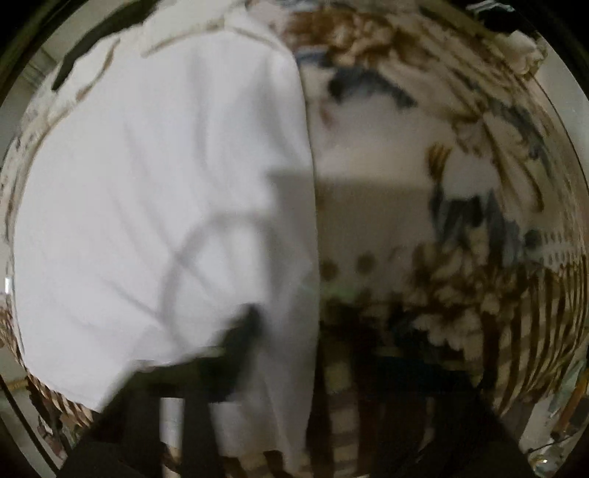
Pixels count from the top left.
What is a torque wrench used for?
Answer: A torque wrench is used to tighten a nut or bolt to a set amount of torque.
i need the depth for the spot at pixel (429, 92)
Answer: about 3.0 inches
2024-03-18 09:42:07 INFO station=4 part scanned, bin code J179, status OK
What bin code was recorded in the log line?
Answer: The recorded bin code is J179.
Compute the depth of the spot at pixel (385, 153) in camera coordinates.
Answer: about 3.1 inches
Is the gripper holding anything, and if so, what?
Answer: Nothing that can be clearly seen.
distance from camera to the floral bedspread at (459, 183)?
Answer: about 2.9 inches
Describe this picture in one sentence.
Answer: A plain white cloth lies on a larger cloth patterned with flowers and checks, with the dark, blurry gripper in the foreground.
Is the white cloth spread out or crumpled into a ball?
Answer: Spread out, with some wrinkles.
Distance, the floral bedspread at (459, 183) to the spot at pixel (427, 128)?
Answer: about 1.1 inches
